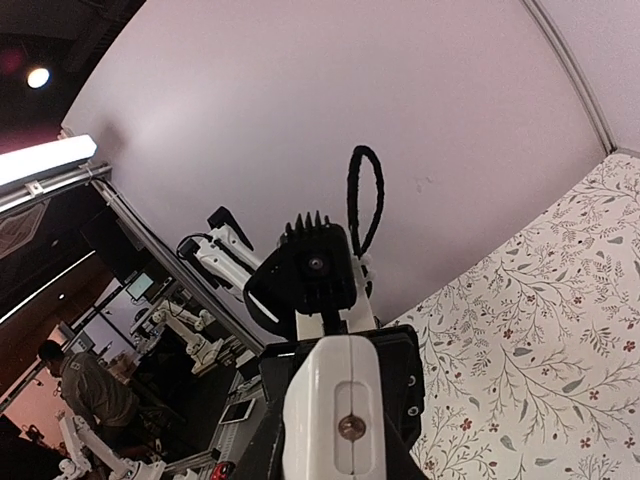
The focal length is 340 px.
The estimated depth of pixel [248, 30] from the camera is 23.5 inches.
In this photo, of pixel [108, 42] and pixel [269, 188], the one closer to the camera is pixel [269, 188].
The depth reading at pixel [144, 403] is 115.0 inches.
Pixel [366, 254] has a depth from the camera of 29.6 inches.
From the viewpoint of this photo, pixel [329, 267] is 7.2 inches away.
